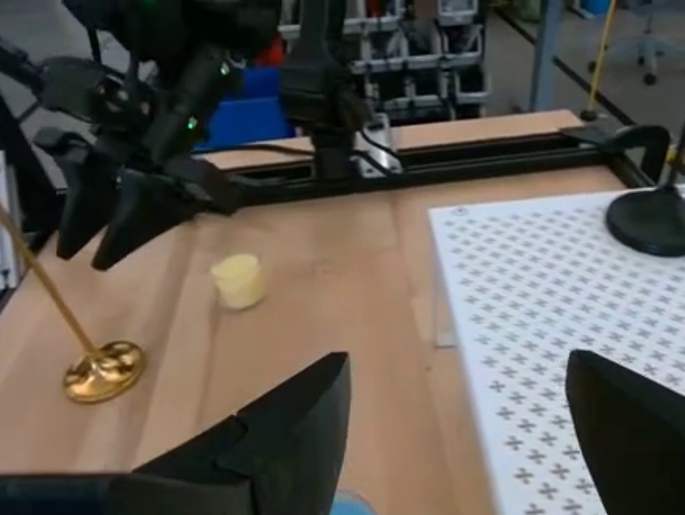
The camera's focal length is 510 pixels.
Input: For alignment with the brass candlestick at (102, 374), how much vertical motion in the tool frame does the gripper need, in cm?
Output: down 17.1
